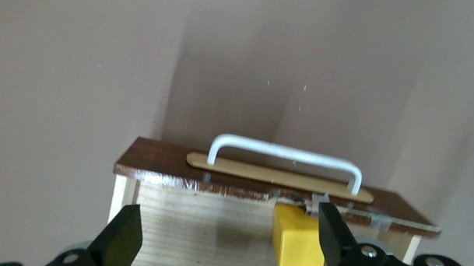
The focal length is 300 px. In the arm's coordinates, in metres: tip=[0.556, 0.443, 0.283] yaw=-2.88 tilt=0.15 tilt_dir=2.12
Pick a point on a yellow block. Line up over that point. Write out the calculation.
Yellow block: at (296, 245)
Where the gripper would land: (232, 89)
Gap right in the picture ≈ 0.064 m
Gap up in the picture ≈ -0.126 m
Picture right, in the arm's axes = (cos(yaw), sin(yaw)) = (cos(-2.88), sin(-2.88)) = (-0.966, -0.259)
Picture up, in the arm's axes = (-sin(yaw), cos(yaw)) = (0.259, -0.966)
Move = gap right * picture right + gap up * picture up = 0.064 * (-0.966, -0.259) + (-0.126) * (0.259, -0.966) = (-0.094, 0.105) m
Target = tip + move = (0.556, 0.443) + (-0.094, 0.105) = (0.462, 0.548) m
Length of the move = sqrt((-0.094)^2 + 0.105^2) = 0.141 m
Already lined up (within 0.02 m)? 0.141 >= 0.02, so no
